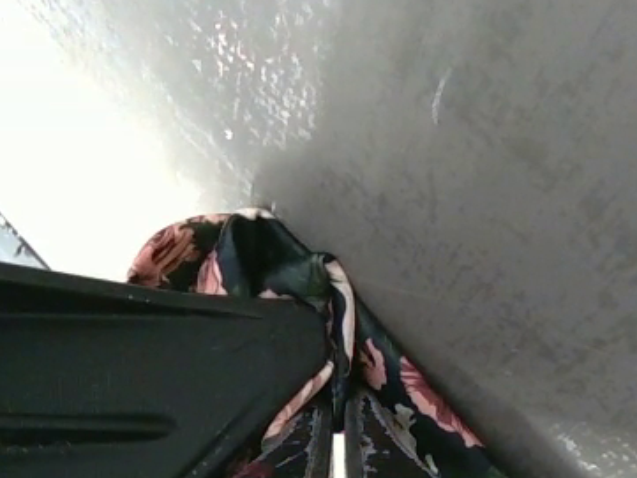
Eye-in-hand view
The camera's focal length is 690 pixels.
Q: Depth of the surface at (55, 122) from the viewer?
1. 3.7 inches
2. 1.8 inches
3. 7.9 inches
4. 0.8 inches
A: 3. 7.9 inches
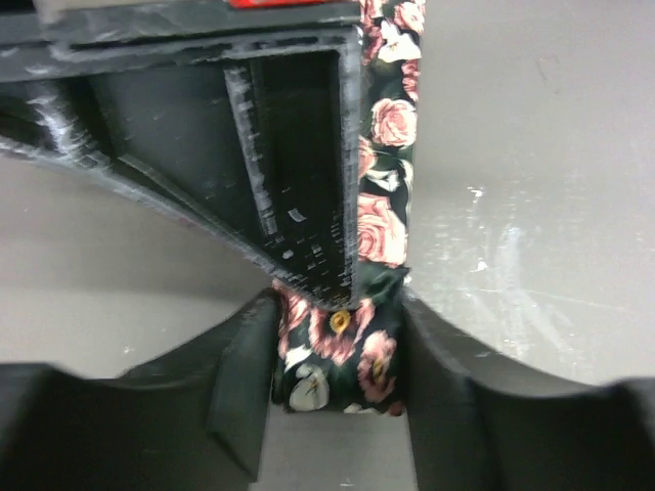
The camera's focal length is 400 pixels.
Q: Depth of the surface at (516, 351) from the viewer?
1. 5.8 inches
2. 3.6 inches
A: 1. 5.8 inches
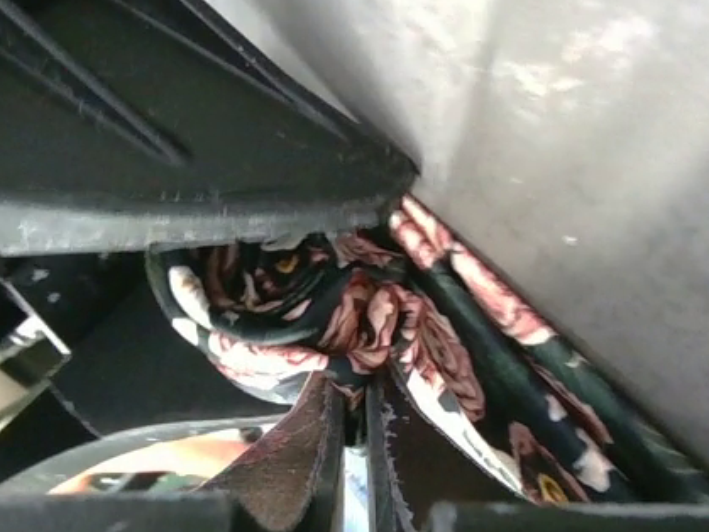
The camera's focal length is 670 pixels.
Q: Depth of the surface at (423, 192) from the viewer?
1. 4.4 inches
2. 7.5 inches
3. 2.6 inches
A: 1. 4.4 inches
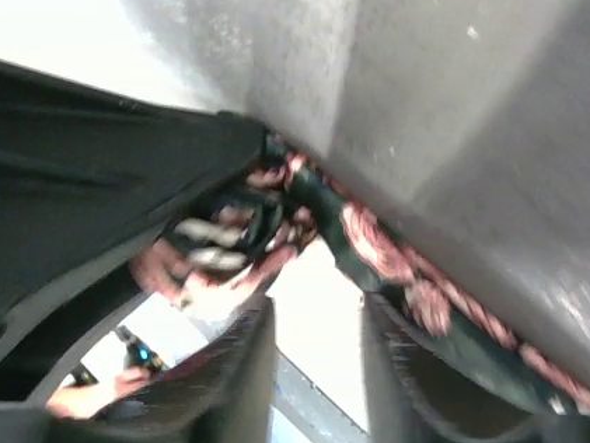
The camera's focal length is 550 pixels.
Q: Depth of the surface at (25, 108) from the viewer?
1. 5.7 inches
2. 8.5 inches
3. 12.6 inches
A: 1. 5.7 inches
